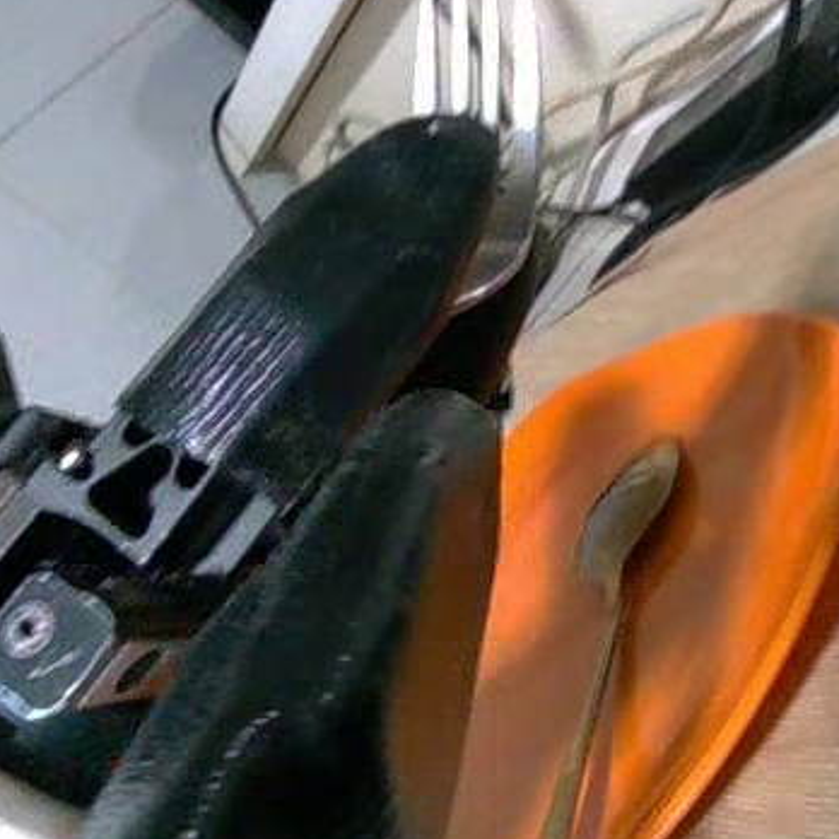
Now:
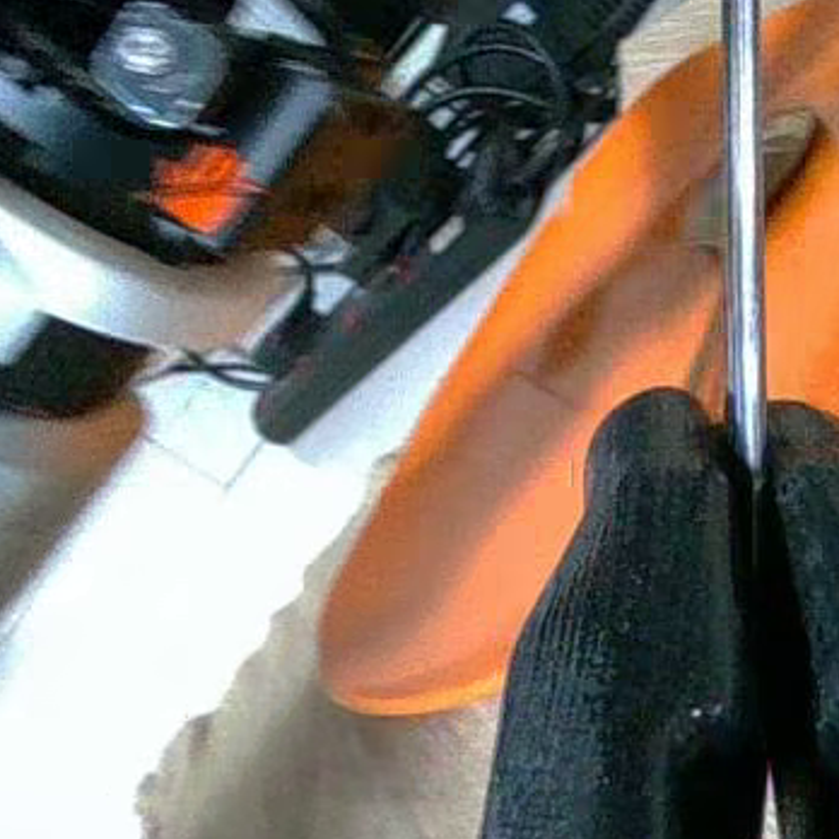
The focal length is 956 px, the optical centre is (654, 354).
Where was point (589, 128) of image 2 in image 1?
hidden
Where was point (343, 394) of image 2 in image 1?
hidden
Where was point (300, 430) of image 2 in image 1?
hidden
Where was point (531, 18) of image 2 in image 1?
hidden
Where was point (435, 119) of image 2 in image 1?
hidden
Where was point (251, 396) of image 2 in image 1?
hidden
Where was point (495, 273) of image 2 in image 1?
hidden
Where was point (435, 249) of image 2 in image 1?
hidden
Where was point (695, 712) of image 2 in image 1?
on the gripper
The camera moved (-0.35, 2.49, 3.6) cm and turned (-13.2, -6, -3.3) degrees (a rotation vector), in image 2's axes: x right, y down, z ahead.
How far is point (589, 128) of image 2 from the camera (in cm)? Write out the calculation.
Match in image 1: hidden, so can't triangulate
Depth ~ 47.8 cm
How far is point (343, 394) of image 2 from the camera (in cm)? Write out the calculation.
Match in image 1: hidden, so can't triangulate
Depth ~ 56.8 cm
